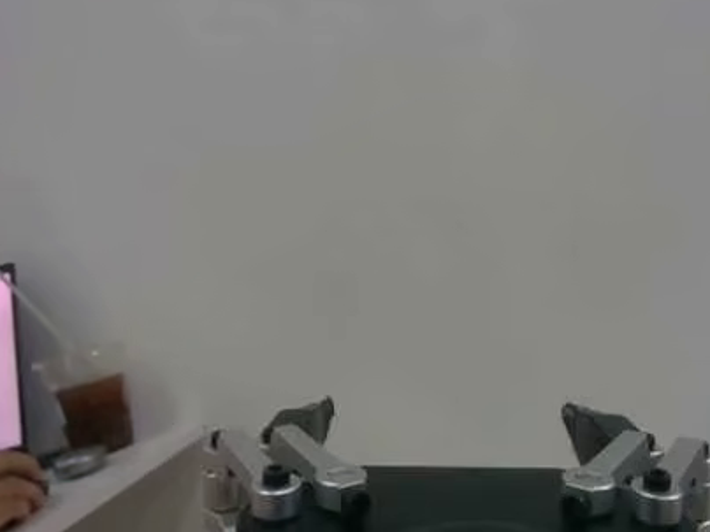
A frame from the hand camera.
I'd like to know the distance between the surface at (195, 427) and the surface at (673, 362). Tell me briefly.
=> 57.1 centimetres
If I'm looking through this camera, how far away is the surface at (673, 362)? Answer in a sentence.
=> The camera is 60.4 centimetres from the surface at (673, 362).
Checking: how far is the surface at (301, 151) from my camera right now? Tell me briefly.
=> Estimated at 68.6 centimetres.
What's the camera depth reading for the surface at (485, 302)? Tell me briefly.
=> About 64.9 centimetres.
